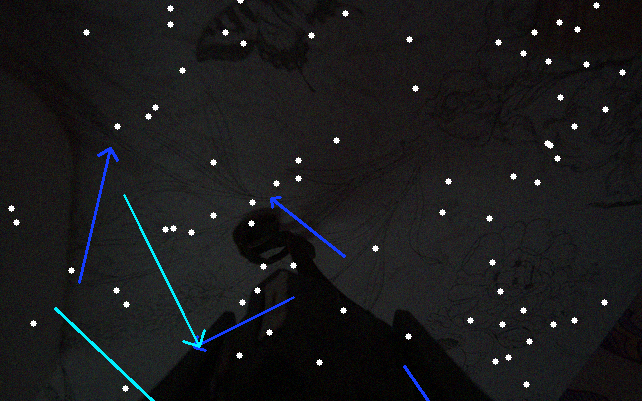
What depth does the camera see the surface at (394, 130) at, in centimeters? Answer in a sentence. The surface at (394, 130) lies at roughly 14.5 cm from the camera.
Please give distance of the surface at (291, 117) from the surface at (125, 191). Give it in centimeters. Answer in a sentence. The distance of the surface at (291, 117) from the surface at (125, 191) is about 11.4 cm.
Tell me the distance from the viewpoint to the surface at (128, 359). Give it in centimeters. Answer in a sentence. Relative to the camera, the surface at (128, 359) sits at a depth of 18.5 cm.
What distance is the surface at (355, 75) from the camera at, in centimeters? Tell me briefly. The surface at (355, 75) sits 13.3 cm from the camera.
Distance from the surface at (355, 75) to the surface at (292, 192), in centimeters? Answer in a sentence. Measured point to point, the surface at (292, 192) and the surface at (355, 75) are 7.7 cm apart.
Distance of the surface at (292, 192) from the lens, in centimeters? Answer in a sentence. The surface at (292, 192) lies at roughly 15.2 cm from the camera.
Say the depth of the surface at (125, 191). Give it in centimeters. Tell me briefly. The depth of the surface at (125, 191) is 14.3 cm.
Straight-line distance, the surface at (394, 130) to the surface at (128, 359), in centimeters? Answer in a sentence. The actual distance between the surface at (394, 130) and the surface at (128, 359) is close to 26.6 cm.
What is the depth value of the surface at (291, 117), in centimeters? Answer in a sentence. Relative to the camera, the surface at (291, 117) sits at a depth of 13.7 cm.
